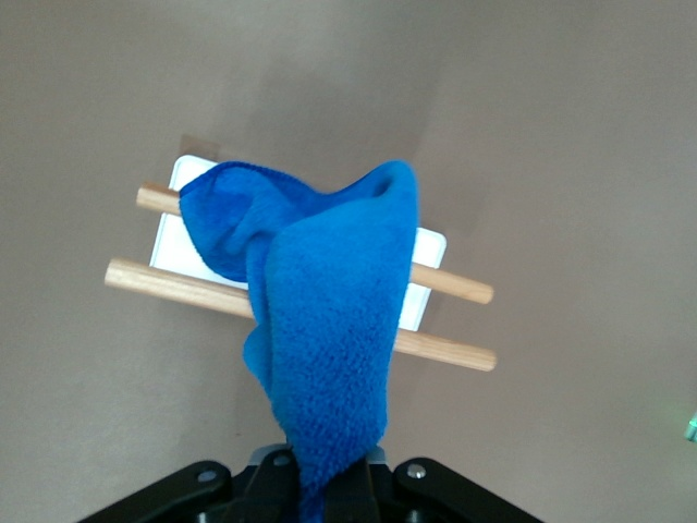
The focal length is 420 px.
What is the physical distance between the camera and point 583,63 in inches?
15.46

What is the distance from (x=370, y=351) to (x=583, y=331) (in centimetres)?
40.7

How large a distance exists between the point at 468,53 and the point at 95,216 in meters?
0.339

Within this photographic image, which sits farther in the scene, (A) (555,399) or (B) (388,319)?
(A) (555,399)

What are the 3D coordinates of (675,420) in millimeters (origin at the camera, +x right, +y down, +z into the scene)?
(395, 187, 510)

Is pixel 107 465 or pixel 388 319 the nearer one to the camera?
pixel 388 319

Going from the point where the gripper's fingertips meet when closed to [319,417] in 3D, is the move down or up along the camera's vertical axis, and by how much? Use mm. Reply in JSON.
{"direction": "up", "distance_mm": 20}

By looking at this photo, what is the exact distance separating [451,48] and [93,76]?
11.29 inches

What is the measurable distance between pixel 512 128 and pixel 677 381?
1.229ft

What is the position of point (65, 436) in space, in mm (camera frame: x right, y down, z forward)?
(-242, 144, 354)

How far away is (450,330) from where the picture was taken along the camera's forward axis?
1.369ft

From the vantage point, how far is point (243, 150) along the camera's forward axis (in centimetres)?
34.2

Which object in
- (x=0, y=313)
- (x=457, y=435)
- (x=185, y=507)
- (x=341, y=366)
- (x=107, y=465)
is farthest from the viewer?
(x=457, y=435)

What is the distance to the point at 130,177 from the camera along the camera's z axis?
328 mm

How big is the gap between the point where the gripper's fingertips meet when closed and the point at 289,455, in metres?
0.047

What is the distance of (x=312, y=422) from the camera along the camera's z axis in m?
0.116

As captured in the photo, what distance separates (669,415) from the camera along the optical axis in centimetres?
50.6

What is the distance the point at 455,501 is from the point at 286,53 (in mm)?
336

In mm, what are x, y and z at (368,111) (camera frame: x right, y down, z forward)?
(14, -131, 358)

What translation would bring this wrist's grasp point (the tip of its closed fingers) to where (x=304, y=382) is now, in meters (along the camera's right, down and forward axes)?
(-0.003, -0.028, -0.042)

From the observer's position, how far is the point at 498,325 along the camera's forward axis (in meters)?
0.428

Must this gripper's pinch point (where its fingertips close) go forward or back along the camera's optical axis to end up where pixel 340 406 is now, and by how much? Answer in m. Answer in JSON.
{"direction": "back", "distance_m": 0.045}

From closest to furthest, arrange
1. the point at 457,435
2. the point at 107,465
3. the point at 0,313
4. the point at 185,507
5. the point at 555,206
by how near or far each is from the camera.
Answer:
the point at 185,507 < the point at 0,313 < the point at 107,465 < the point at 555,206 < the point at 457,435

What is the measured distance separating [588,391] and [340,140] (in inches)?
15.28

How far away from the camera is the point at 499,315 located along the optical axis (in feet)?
1.397

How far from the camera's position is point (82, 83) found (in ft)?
1.012

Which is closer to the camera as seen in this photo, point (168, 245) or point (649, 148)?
point (168, 245)
